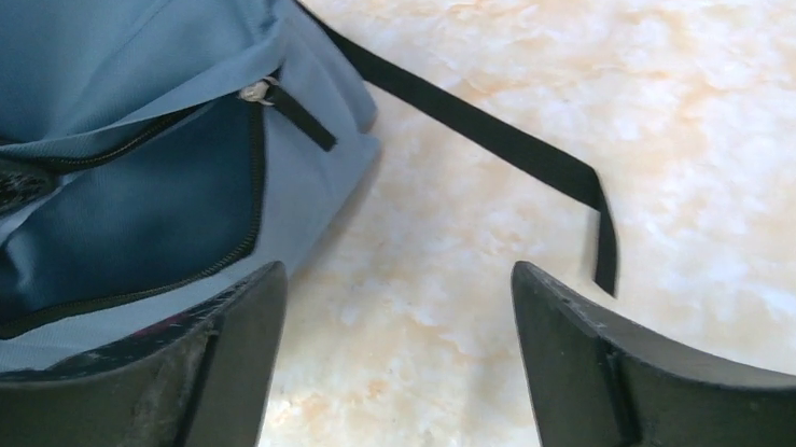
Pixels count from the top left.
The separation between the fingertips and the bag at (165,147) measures 121 mm.
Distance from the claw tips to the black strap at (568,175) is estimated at 223 mm.
